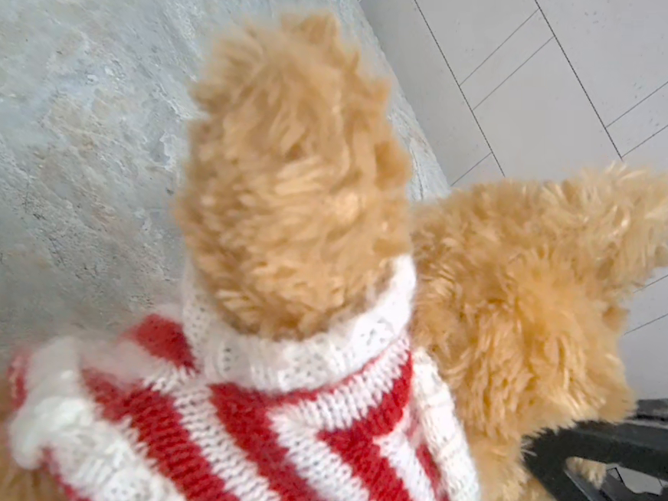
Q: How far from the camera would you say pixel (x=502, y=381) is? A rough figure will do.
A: 13 cm
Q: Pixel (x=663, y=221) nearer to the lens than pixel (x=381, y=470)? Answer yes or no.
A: no
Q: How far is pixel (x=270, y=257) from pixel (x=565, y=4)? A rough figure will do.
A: 68 cm
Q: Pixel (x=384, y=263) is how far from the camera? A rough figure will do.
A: 11 cm
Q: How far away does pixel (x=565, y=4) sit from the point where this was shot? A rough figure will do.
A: 65 cm
